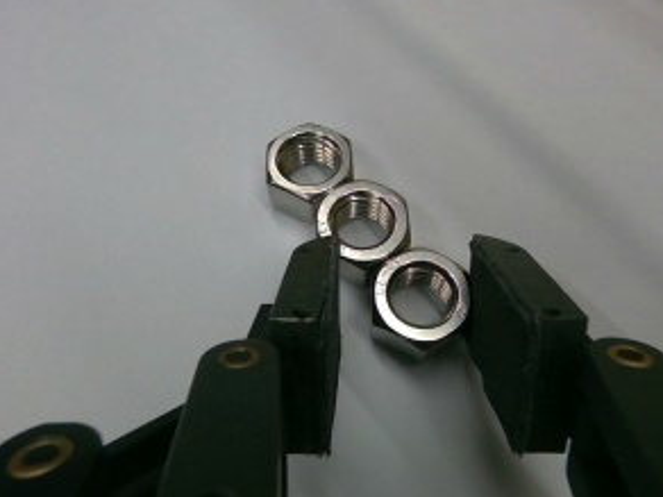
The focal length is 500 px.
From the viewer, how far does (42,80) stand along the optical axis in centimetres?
14.6

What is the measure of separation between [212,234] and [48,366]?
0.044 meters

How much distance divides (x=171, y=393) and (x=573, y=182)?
10.9 cm

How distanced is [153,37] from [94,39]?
0.018 meters

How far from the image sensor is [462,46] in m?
0.147

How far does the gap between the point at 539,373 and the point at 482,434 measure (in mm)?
37

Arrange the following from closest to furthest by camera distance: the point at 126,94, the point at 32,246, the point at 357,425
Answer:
the point at 357,425 → the point at 32,246 → the point at 126,94

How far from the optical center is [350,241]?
0.342 feet

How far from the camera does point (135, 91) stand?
0.469ft

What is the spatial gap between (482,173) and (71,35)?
13.0 centimetres

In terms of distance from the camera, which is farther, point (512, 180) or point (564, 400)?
point (512, 180)

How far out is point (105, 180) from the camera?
13.0cm

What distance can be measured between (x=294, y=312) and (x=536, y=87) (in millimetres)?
109

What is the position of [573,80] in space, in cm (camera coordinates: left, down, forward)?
(-7.1, -4.9, 13.9)

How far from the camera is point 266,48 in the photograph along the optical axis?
0.149m

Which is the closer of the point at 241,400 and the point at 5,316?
the point at 241,400

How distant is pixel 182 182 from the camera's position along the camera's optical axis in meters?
0.129

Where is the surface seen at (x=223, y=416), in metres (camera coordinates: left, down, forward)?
(0.012, 0.019, 0.056)

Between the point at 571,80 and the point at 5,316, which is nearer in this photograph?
the point at 5,316

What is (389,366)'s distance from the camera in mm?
105

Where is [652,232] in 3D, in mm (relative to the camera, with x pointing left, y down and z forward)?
(-79, -4, 116)

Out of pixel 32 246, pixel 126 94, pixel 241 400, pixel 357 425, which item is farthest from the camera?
pixel 126 94

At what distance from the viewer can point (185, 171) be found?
130mm
